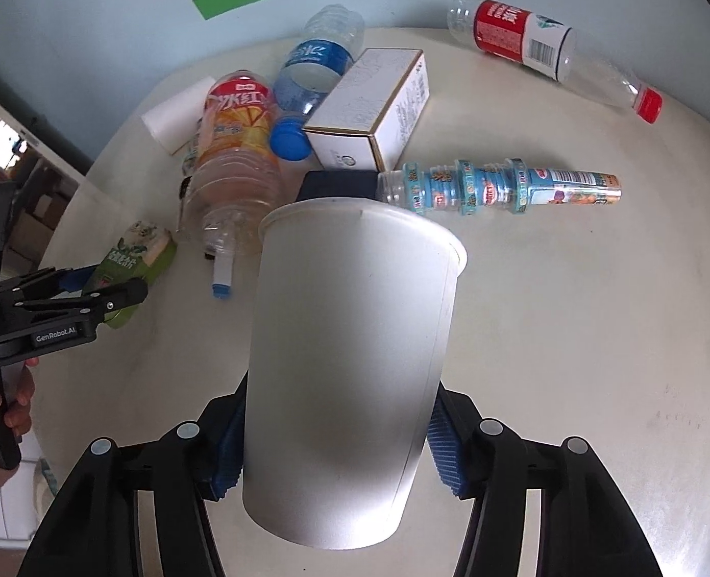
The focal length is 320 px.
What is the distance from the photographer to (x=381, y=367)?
7.1 centimetres

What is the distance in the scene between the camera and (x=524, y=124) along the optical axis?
0.626ft

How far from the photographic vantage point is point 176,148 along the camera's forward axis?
28.6 centimetres

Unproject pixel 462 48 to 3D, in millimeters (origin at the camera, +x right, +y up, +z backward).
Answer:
(118, 255, -244)

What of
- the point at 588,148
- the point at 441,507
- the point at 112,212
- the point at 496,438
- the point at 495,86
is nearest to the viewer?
the point at 496,438

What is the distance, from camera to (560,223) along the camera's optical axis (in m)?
0.159

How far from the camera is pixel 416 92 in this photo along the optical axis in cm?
19.3

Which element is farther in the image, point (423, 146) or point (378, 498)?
point (423, 146)

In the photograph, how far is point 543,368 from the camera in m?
0.136

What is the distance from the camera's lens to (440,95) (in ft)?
0.727

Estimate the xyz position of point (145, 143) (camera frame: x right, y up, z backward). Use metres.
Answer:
(-0.301, 0.213, -0.339)

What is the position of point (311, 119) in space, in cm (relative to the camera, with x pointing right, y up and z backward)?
(-2.7, 10.9, -17.8)

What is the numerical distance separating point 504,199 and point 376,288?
134 millimetres

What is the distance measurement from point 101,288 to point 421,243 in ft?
0.854

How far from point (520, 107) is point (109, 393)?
1.433 feet

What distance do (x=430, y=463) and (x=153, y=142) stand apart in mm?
470

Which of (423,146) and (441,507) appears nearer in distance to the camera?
(441,507)

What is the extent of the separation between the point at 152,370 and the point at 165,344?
25 millimetres

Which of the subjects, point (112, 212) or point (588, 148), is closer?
point (588, 148)

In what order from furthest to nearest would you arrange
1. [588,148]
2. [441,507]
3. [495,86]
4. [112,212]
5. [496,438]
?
[112,212] > [495,86] > [588,148] > [441,507] > [496,438]

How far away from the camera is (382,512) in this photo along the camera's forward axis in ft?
0.232

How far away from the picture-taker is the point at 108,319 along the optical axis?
0.194 metres

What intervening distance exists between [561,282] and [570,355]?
4.1 centimetres
